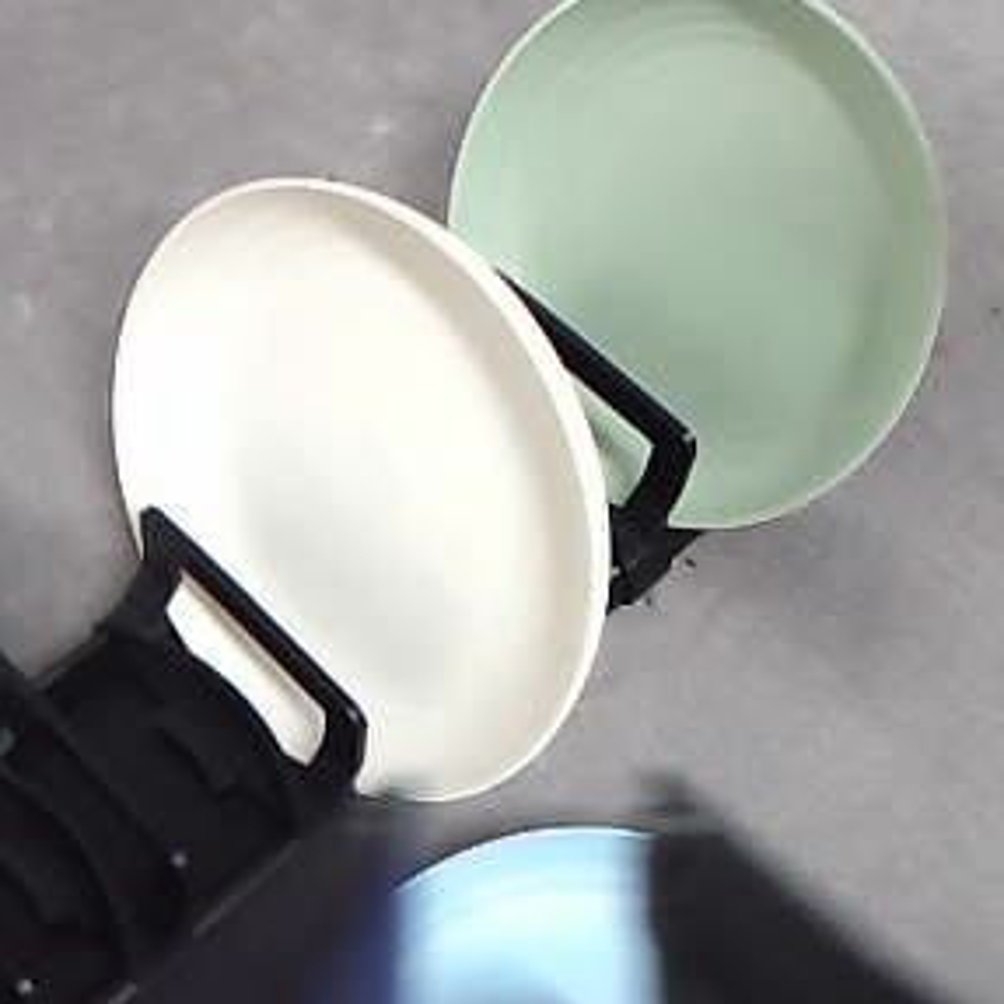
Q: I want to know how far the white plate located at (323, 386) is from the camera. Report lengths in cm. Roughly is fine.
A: 52
